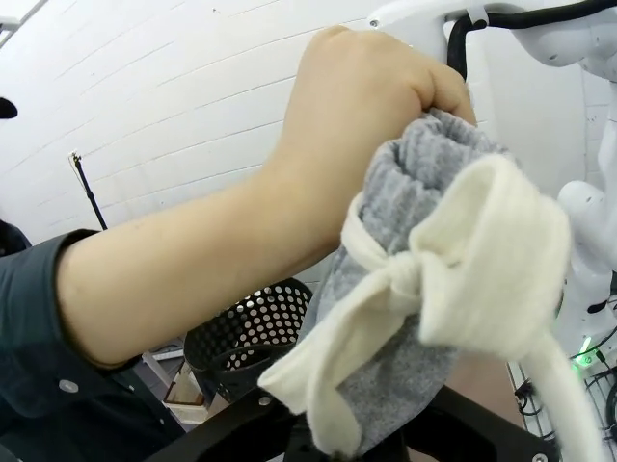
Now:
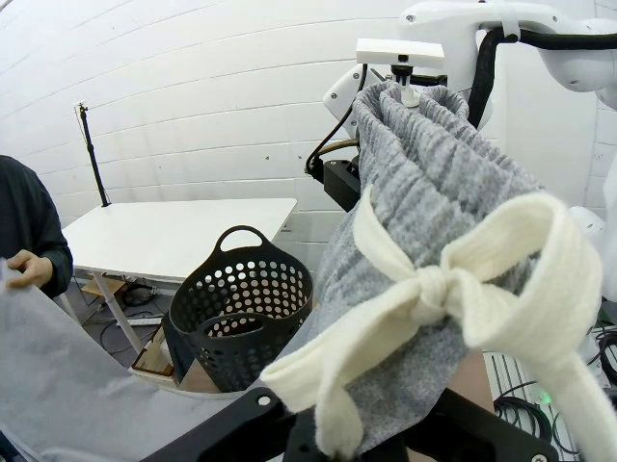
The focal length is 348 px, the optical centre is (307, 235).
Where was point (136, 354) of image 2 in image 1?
[166, 388]
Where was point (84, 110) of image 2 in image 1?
[78, 159]
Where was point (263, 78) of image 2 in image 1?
[247, 100]
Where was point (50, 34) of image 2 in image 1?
[32, 88]
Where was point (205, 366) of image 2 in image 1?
[225, 397]
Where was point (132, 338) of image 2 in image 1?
[160, 373]
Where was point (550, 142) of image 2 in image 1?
[541, 115]
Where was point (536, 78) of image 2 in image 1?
[516, 53]
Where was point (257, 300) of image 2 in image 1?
[269, 326]
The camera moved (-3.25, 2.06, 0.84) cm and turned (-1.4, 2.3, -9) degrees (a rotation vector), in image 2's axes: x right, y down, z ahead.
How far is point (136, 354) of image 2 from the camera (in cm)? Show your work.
Same point in image 1: (166, 388)
Lens distortion: too large to triangulate
Depth by eye ~ 190.1 cm
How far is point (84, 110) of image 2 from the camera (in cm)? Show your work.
Same point in image 1: (78, 159)
Lens distortion: too large to triangulate
Depth by eye ~ 140.5 cm
